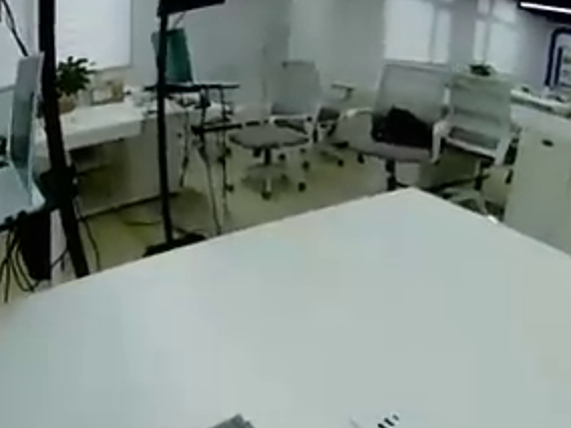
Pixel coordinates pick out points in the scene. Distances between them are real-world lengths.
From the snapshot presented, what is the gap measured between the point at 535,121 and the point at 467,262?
2.434m

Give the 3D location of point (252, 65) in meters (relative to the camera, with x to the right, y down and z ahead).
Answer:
(-0.424, -1.791, 4.909)

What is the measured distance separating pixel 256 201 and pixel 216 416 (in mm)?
2681

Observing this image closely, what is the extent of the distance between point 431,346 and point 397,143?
224.6cm

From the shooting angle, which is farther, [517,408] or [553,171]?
[553,171]

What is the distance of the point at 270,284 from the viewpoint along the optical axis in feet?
2.111

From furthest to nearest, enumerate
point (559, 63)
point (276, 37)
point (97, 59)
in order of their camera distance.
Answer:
1. point (559, 63)
2. point (276, 37)
3. point (97, 59)

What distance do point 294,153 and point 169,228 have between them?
225.5cm

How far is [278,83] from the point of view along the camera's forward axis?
3.559 m

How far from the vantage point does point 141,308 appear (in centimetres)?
58.7

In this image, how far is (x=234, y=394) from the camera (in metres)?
0.434

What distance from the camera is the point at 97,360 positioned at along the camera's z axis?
1.568 feet

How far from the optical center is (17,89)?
77.6 centimetres

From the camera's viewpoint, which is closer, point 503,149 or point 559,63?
point 503,149

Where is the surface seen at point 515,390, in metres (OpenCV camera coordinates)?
(0.269, 0.203, 0.416)

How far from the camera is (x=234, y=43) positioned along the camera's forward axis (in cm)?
470.0

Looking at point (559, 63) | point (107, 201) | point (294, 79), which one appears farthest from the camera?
point (559, 63)

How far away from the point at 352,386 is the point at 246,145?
271.6 cm

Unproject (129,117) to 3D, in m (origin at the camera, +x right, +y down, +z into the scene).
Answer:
(-0.823, -0.522, 2.113)

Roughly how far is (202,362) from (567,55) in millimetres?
7624

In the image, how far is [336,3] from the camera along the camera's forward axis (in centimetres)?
418.7

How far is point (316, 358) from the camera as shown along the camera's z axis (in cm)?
48.9

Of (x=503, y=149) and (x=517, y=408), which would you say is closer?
(x=517, y=408)
